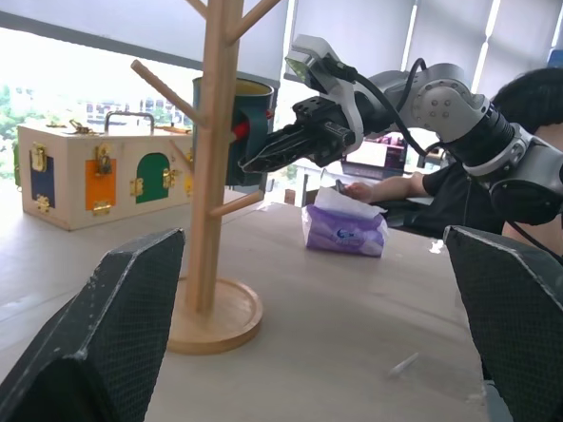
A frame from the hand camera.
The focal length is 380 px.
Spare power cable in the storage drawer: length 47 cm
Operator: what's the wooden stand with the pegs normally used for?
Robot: It's normally used for hanging mugs or cups.
Operator: For the spot at pixel (x=143, y=137) and the person at pixel (x=537, y=92), whose distance to the camera is larger?
Robot: the person at pixel (x=537, y=92)
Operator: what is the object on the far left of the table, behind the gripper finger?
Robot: It's a wooden box with small colored doors, metal latches and a carry handle on top.
Operator: Range to the spot at pixel (x=354, y=220)?
Robot: 60.5 centimetres
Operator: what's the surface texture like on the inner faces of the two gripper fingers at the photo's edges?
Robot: They have a fine, grid-like textured surface.
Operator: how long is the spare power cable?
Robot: 47 cm
